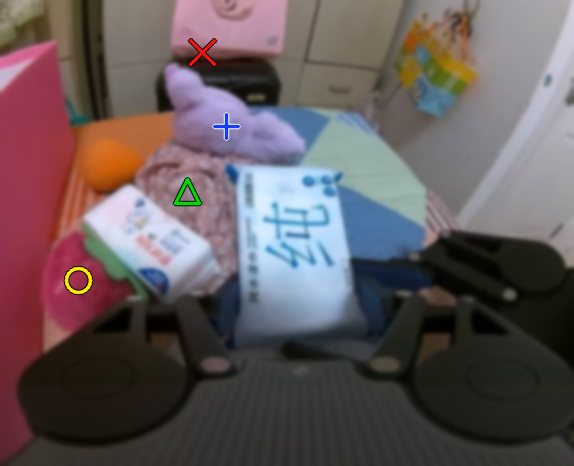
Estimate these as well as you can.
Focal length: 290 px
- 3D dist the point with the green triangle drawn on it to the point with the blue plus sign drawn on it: 52 millimetres
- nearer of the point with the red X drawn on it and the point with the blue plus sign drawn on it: the point with the blue plus sign drawn on it
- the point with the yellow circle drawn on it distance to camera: 105 millimetres
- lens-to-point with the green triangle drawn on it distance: 161 millimetres
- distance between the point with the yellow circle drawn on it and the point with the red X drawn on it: 753 millimetres
